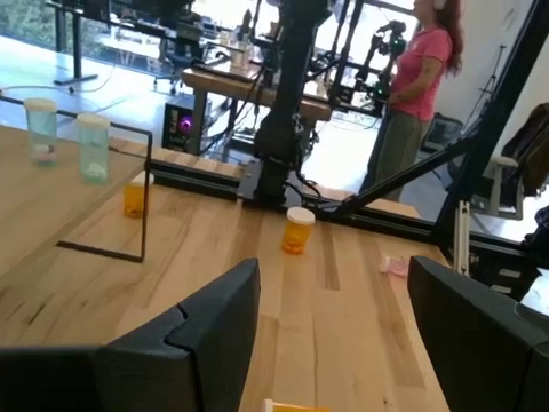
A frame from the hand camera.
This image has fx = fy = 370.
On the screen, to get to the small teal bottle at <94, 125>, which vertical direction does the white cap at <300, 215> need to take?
up

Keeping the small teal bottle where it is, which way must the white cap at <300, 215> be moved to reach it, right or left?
left

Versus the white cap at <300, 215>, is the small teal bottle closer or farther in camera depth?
closer

